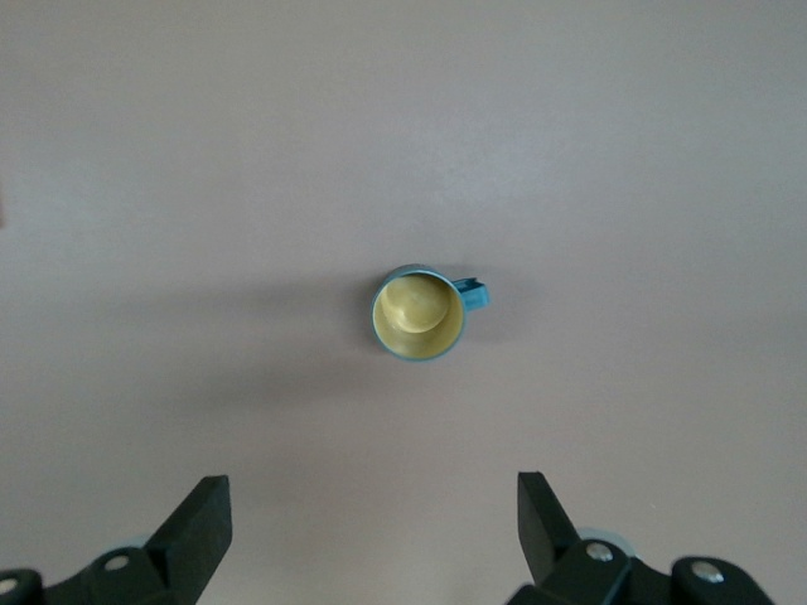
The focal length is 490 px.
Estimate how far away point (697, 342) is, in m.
0.53
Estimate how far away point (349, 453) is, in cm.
54.8
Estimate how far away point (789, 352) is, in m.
0.53
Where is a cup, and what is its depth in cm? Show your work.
Location: (421, 308)
Edges: (386, 277), (459, 337)
Size in the image = √((459 - 386)² + (337 - 277)²) = 94 px
True size ≈ 9.6 cm
Distance = focal length × true size / size in the image = 490 × 9.6 / 94 = 50.0 cm
